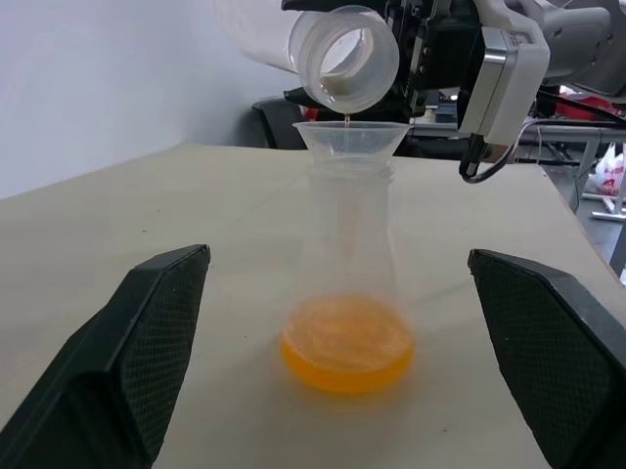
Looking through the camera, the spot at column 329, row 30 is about 192 mm away.
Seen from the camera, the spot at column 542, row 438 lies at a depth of 71 mm.
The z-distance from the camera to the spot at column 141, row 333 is 63 mm.
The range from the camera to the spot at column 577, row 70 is 260 mm.
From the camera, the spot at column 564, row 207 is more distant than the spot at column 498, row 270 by 440 mm.
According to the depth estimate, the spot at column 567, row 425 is 65 mm from the camera.
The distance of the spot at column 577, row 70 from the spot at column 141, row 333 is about 314 mm.
